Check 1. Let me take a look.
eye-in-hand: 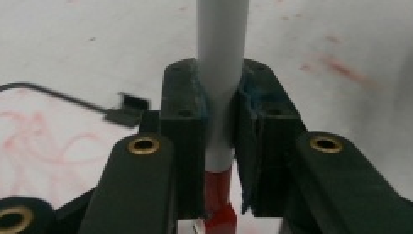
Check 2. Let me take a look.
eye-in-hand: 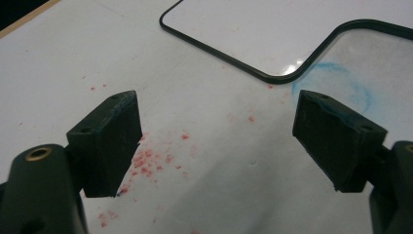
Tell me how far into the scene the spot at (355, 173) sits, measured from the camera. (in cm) 8.3 cm
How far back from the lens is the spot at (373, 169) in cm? 8.0 cm
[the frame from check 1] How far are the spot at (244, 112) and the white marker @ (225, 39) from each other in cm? 2.0 cm
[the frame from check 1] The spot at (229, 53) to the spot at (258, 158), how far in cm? 2.9 cm
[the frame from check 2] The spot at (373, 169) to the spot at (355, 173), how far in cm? 0.6 cm
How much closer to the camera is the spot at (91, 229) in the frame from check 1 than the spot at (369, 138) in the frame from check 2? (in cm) 2.2 cm
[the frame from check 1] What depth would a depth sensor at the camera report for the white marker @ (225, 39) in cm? 9.6 cm
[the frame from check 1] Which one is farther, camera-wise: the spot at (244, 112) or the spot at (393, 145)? the spot at (393, 145)
